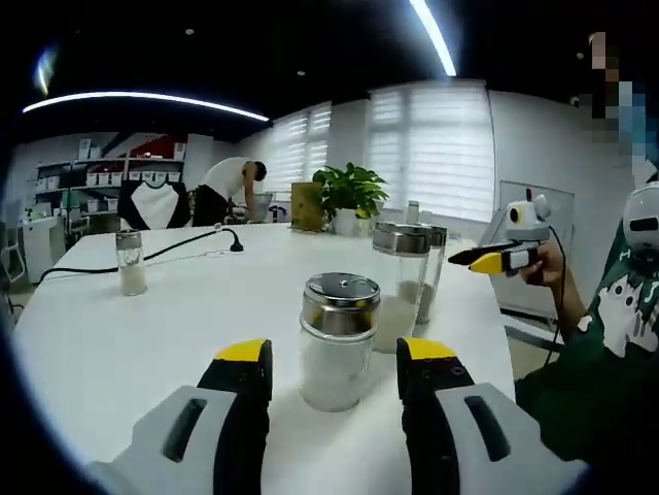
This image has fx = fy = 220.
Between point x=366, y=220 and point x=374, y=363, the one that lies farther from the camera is point x=366, y=220.
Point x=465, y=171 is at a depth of 1996 mm.
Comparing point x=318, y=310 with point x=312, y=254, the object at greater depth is point x=312, y=254.
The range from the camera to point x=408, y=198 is 2454 mm.
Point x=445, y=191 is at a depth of 2174 mm.
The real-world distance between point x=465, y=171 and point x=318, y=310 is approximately 2520 mm.
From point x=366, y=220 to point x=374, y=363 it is 916 mm.
